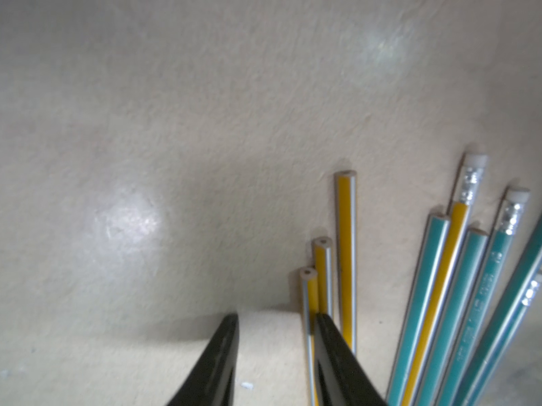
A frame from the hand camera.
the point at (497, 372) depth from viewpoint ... 6 in
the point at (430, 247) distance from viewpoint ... 4 in
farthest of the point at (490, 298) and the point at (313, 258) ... the point at (490, 298)
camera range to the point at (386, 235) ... 4 in
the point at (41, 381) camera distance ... 3 in
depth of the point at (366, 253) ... 4 in
